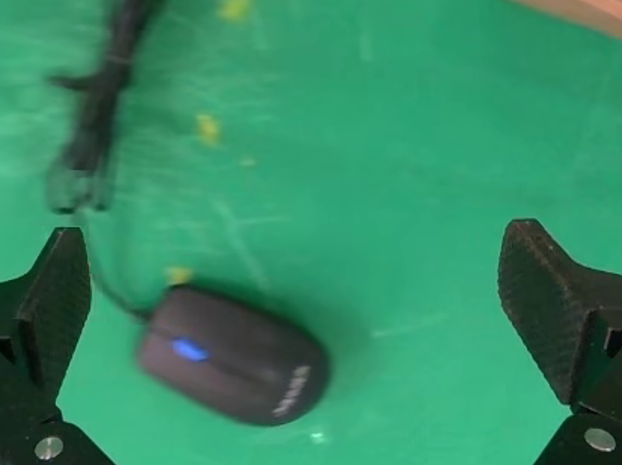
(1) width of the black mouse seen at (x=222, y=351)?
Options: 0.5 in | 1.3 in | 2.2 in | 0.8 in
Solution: 2.2 in
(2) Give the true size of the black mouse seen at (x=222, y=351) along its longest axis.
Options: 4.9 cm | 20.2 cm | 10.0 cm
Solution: 10.0 cm
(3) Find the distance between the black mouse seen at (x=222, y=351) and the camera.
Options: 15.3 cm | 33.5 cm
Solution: 33.5 cm
